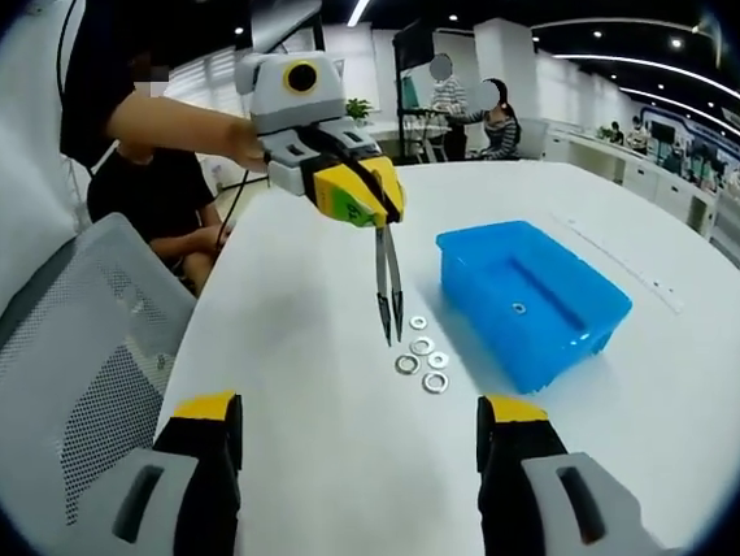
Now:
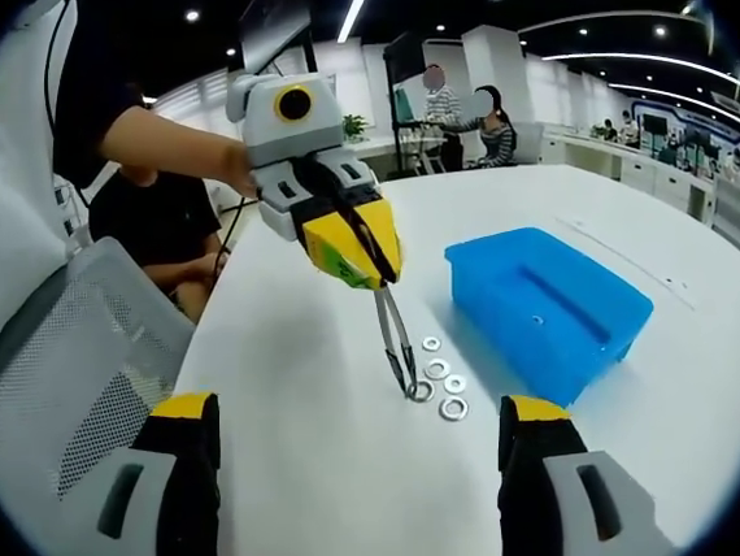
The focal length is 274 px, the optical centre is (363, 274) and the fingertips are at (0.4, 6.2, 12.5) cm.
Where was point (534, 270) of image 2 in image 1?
[521, 262]
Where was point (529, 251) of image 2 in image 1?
[517, 243]
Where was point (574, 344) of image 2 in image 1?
[552, 334]
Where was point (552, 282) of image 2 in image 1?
[537, 274]
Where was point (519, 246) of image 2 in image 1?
[509, 237]
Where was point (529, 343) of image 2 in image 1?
[509, 329]
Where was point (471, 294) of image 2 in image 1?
[459, 280]
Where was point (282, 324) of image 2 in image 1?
[278, 302]
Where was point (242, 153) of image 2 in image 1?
[246, 128]
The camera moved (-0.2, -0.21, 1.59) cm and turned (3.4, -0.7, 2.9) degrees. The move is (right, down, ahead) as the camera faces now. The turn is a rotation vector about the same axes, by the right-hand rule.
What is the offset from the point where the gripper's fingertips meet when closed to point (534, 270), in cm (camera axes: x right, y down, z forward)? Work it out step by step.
Same point in image 1: (521, 262)
Lens distortion: too large to triangulate
Depth by eye: about 26.2 cm
Right of the camera: about 18.9 cm
Down from the camera: about -0.4 cm
From the fingertips = (right, down, depth) - fingertips = (18.9, -0.4, 26.2) - (0.4, 6.2, 12.5) = (18.5, -6.6, 13.7) cm
If I closed now, would that point be between the fingertips? no
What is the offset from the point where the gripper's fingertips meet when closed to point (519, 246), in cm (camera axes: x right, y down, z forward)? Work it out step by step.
Same point in image 1: (509, 237)
Lens distortion: too large to triangulate
Depth by eye: about 25.8 cm
Right of the camera: about 16.7 cm
Down from the camera: about -3.0 cm
From the fingertips = (right, down, depth) - fingertips = (16.7, -3.0, 25.8) - (0.4, 6.2, 12.5) = (16.3, -9.2, 13.3) cm
If I closed now, would that point be between the fingertips? no
